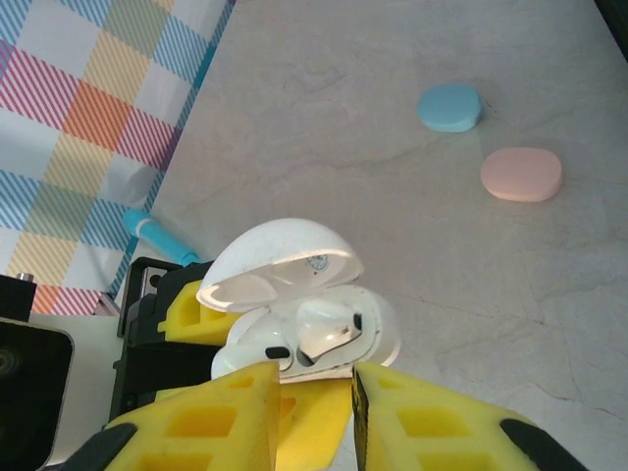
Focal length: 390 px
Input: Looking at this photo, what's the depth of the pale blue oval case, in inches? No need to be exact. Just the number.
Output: 14
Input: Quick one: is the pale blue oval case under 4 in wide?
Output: Yes
